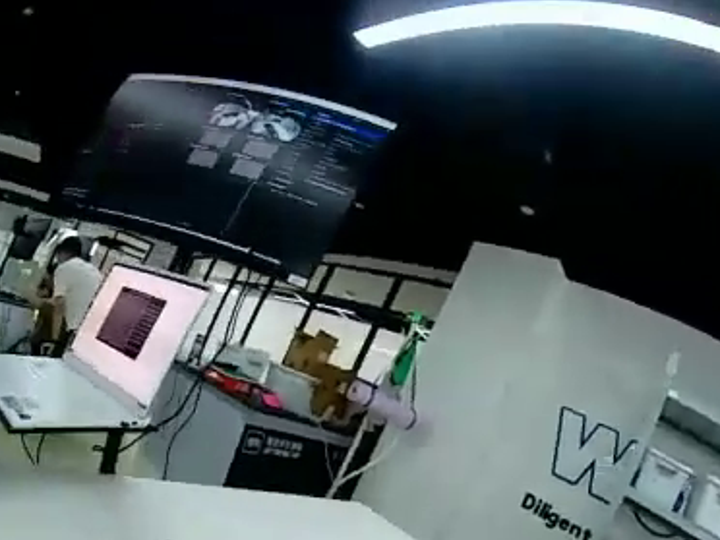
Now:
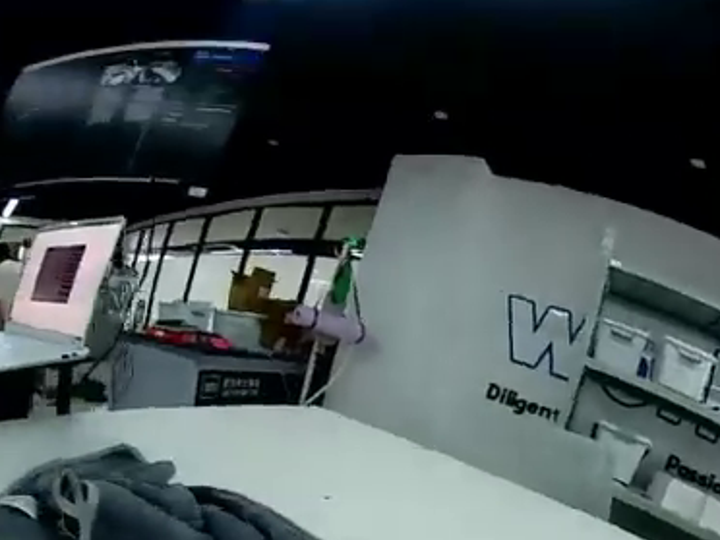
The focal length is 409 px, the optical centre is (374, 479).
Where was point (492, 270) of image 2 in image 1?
[550, 378]
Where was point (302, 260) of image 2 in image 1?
[365, 328]
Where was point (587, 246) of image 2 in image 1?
[647, 368]
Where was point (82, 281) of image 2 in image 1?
[155, 342]
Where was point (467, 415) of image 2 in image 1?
[500, 520]
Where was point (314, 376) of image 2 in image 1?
[357, 453]
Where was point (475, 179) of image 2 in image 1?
[549, 280]
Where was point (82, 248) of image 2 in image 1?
[161, 304]
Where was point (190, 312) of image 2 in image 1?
[247, 360]
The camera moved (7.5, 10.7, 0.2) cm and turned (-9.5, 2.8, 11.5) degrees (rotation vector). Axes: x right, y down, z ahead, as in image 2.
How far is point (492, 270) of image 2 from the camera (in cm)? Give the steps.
In image 1: (550, 378)
Lens distortion: too large to triangulate
Estimated depth ≈ 234.2 cm
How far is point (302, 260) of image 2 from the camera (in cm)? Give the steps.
In image 1: (365, 328)
Lens distortion: too large to triangulate
Estimated depth ≈ 357.6 cm
